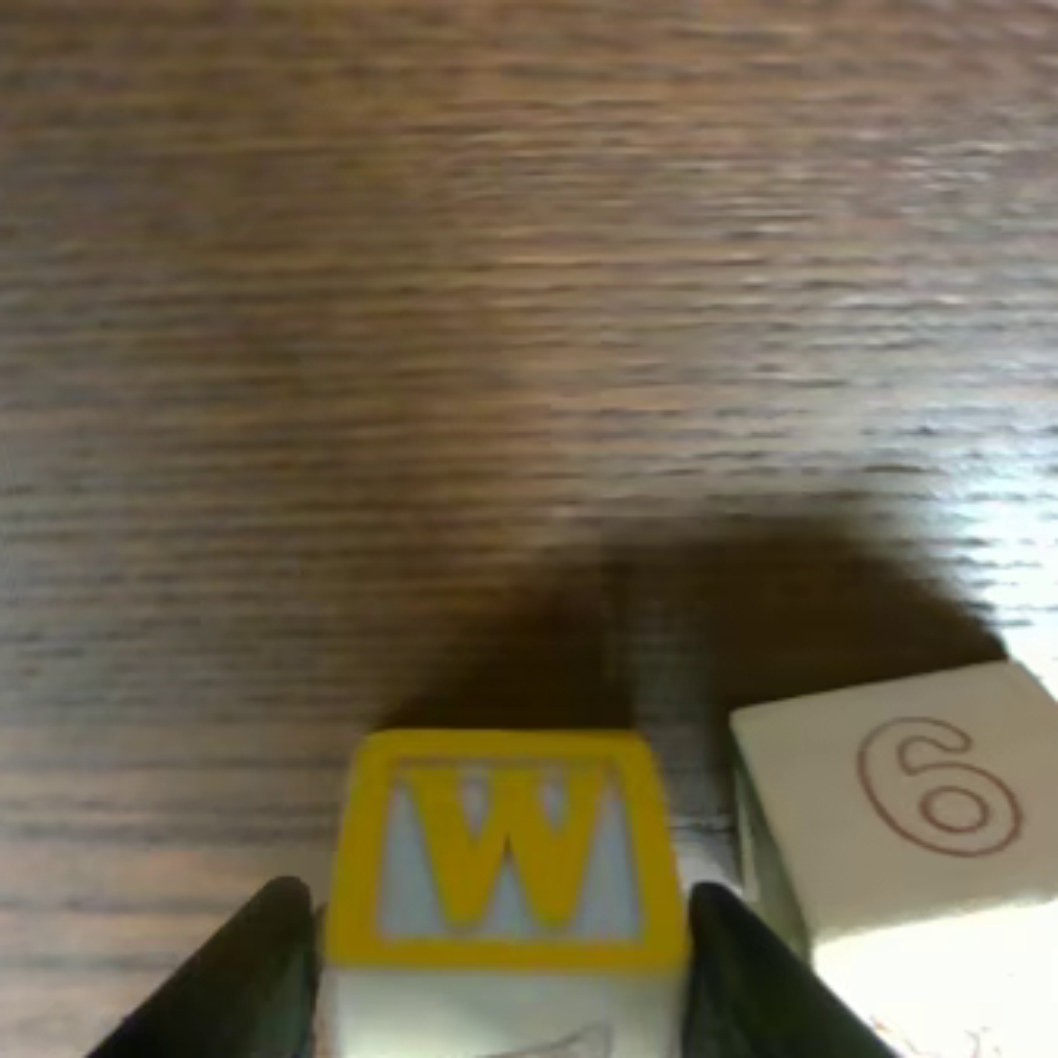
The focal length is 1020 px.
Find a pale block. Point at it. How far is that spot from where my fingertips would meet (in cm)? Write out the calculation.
Where the fingertips would meet: at (490, 933), depth ≈ 9.5 cm
Pale block: at (505, 912), depth ≈ 8.3 cm
Forward = object depth - fingertip depth = 8.3 - 9.5 = -1.2 cm
Right of the fingertips ≈ 0.1 cm
Down from the fingertips ≈ -0.6 cm
Distance = sqrt(forward^2 + right^2 + down^2) = sqrt((-1.2)^2 + 0.1^2 + (-0.6)^2) = 1.3 cm
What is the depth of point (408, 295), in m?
0.084
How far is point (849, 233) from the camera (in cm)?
8.2
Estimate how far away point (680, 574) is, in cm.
9.8
